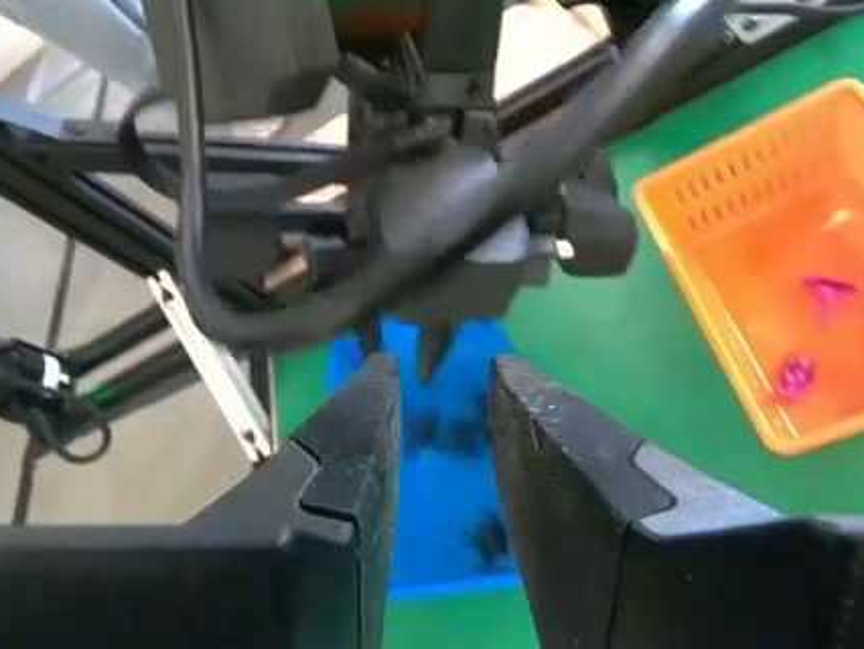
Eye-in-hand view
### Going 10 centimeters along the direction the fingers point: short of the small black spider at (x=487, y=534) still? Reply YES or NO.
YES

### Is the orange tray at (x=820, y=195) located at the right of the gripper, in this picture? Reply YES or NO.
YES

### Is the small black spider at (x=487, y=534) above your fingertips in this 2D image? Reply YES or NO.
NO.

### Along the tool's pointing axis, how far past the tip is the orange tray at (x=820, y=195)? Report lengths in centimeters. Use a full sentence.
Depth-wise, along the approach, the orange tray at (x=820, y=195) lies in front of the fingers by 24.3 centimeters.

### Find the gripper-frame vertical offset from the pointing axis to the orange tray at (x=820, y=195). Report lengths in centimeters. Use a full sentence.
The gripper's vertical error to the orange tray at (x=820, y=195), expressed in its own frame, is 2.2 centimeters down.

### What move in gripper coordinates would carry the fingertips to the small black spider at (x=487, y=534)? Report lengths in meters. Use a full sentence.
The TCP reaches the small black spider at (x=487, y=534) after a tool-frame translation of 0.039 meters to the right, 0.198 meters down and 0.192 meters forward.

